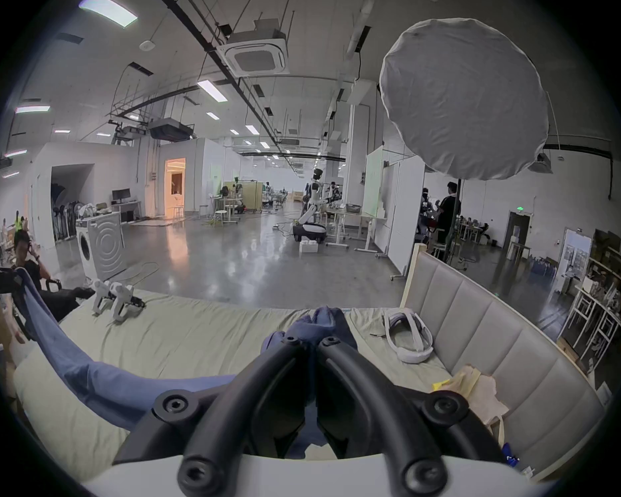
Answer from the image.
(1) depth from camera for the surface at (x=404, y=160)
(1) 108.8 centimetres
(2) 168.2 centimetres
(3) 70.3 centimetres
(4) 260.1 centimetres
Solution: 4
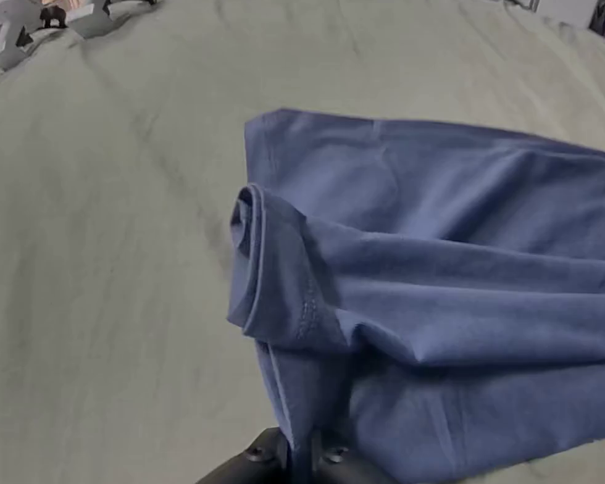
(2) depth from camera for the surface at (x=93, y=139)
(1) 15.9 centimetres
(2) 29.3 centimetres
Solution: 2
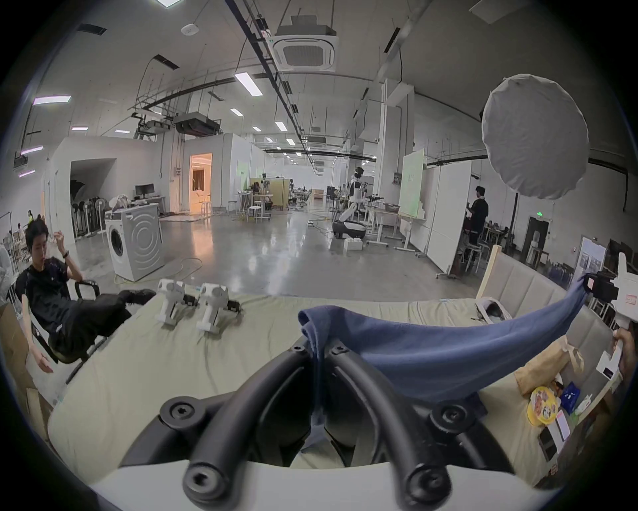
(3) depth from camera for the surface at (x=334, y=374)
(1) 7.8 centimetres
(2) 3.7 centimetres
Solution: 1
